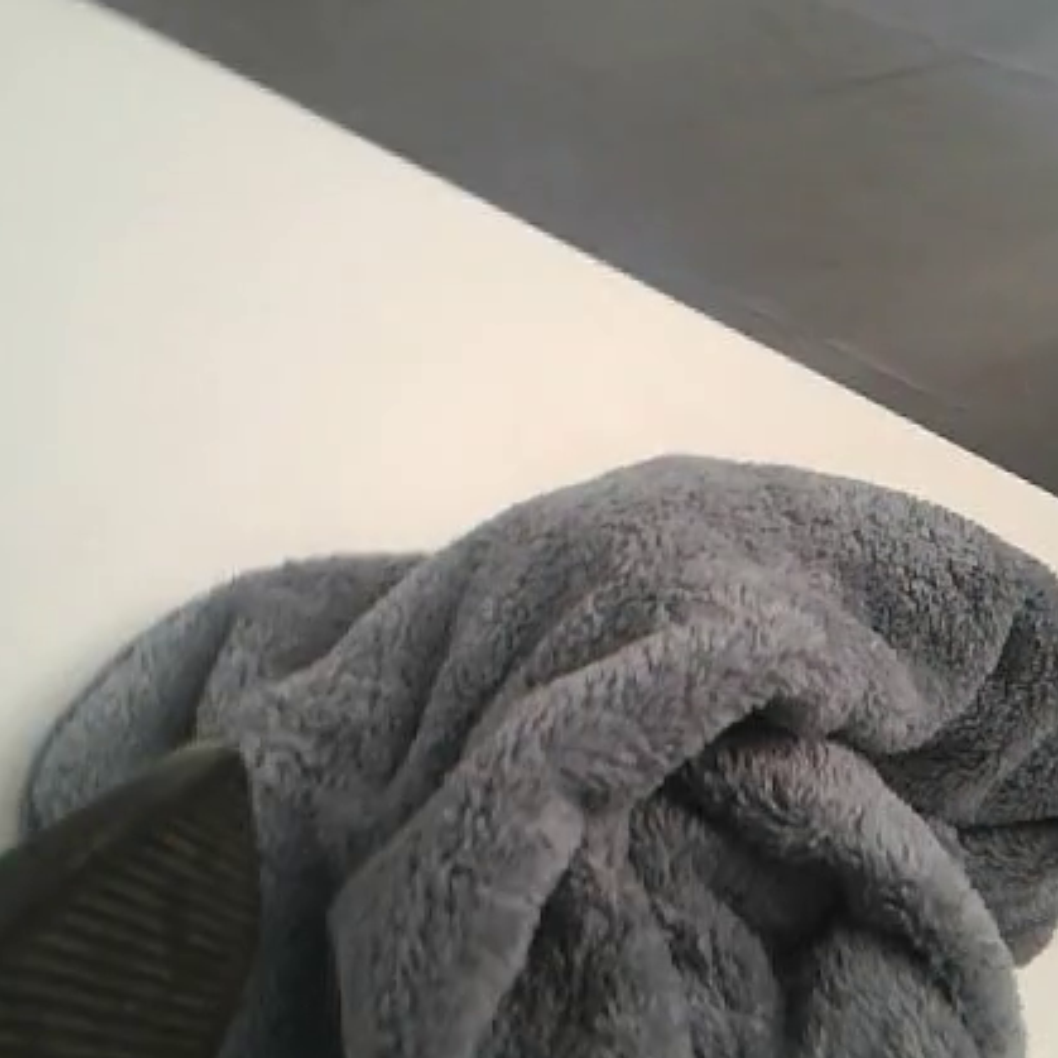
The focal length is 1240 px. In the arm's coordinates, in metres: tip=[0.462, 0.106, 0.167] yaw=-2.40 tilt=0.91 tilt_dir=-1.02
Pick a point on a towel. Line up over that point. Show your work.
Towel: pixel (728, 991)
Going straight down, the gripper lands at: (528, 1046)
Error right in the image ≈ 0.036 m
Error up in the image ≈ 0.012 m
Image right, in the arm's axes = (cos(yaw), sin(yaw)) = (cos(-2.40), sin(-2.40)) = (-0.737, -0.675)
Image up, in the arm's axes = (-sin(yaw), cos(yaw)) = (0.675, -0.737)
Move = error right × image right + error up × image up = 0.036 × (-0.737, -0.675) + 0.012 × (0.675, -0.737) = (-0.018, -0.033) m
Goal = tip + move = (0.462, 0.106) + (-0.018, -0.033) = (0.444, 0.073) m
Distance to move = √((-0.018)² + (-0.033)²) = 0.038 m
Lined up before moving (within 0.02 m)? 0.038 ≥ 0.02, so no
